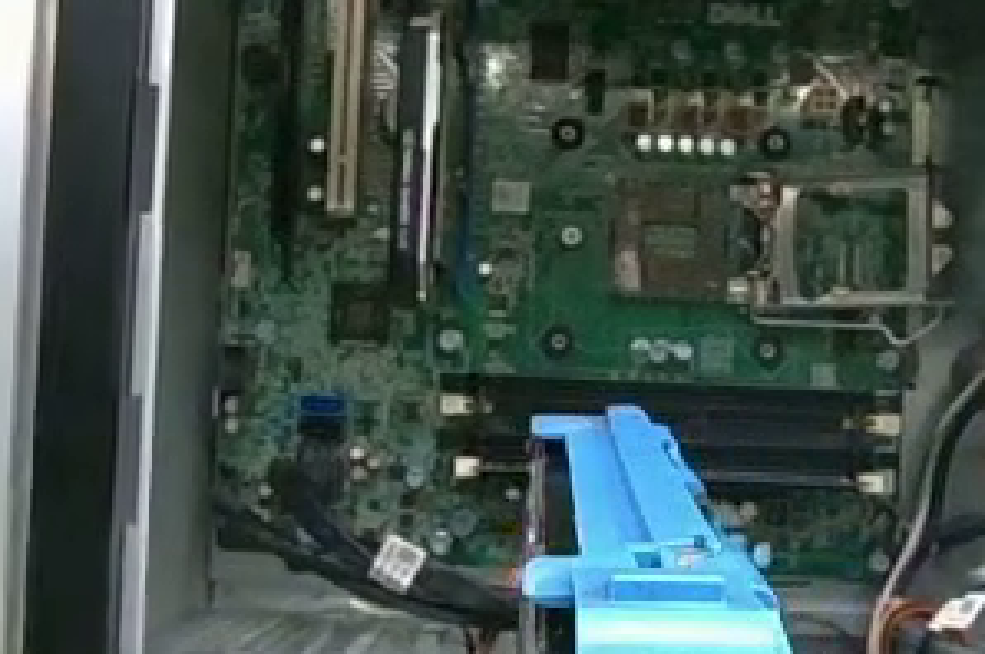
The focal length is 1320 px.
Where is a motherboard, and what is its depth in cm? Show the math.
Location: (550, 170)
Opposite edges: (237, 213), (930, 251)
Apparent size = √((930 - 237)² + (251 - 213)²) = 694 px
Actual size ≈ 24.3 cm
Depth = focal length × actual size / apparent size = 1320 × 24.3 / 694 = 46.2 cm
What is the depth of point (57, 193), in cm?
31.2
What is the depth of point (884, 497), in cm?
46.9
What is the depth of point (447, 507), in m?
0.467
